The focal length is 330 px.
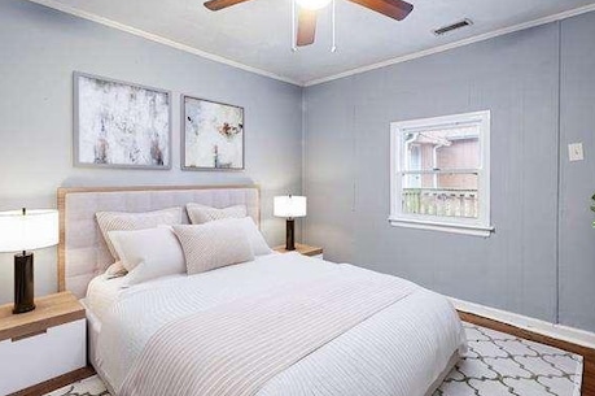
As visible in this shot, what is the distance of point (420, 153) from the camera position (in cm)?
366

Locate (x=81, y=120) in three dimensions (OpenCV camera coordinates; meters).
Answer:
(-1.75, -0.64, 2.69)

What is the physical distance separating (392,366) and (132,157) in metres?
2.64

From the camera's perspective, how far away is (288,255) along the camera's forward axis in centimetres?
308

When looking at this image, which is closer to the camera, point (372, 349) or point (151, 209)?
point (372, 349)

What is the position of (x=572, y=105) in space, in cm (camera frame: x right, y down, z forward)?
(221, -75, 250)

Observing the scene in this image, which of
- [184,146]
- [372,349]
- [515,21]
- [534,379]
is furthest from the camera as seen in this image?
[184,146]

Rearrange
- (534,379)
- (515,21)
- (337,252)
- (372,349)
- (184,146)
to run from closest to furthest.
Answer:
(372,349)
(534,379)
(515,21)
(184,146)
(337,252)

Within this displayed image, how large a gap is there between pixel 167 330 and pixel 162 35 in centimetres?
263

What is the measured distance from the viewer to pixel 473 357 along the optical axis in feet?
7.94

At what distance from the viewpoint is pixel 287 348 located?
4.88 feet

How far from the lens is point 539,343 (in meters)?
2.60

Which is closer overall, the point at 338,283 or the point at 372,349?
the point at 372,349

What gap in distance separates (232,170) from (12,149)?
1876mm

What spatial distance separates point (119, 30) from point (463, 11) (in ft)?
9.50

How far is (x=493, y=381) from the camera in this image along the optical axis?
2143 mm

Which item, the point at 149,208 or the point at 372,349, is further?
the point at 149,208

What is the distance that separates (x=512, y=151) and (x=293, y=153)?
2535 millimetres

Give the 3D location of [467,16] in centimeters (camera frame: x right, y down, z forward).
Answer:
(139, -149, 252)

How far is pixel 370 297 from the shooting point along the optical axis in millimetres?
2030

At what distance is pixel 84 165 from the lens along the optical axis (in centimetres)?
274

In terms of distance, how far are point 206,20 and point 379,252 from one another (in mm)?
2961

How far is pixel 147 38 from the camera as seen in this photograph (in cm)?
299
